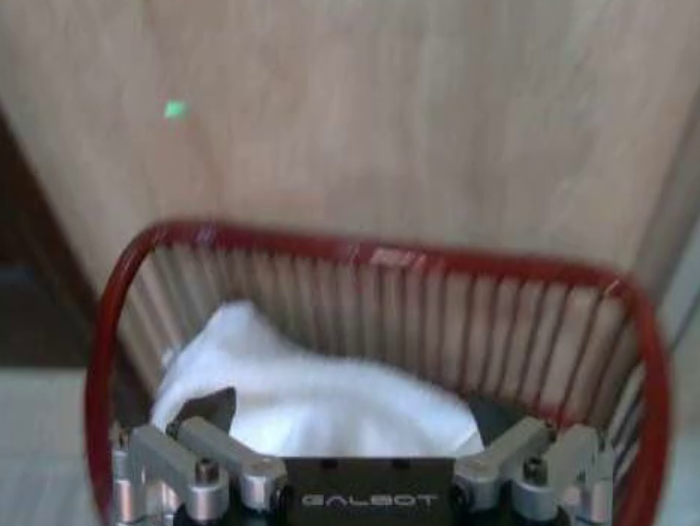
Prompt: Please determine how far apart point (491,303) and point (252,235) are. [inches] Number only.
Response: 7.4

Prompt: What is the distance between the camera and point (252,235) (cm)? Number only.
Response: 38.5

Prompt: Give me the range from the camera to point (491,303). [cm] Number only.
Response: 37.6

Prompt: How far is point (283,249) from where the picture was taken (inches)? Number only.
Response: 14.9

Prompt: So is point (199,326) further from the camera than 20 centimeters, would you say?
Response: yes

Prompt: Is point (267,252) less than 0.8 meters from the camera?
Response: yes

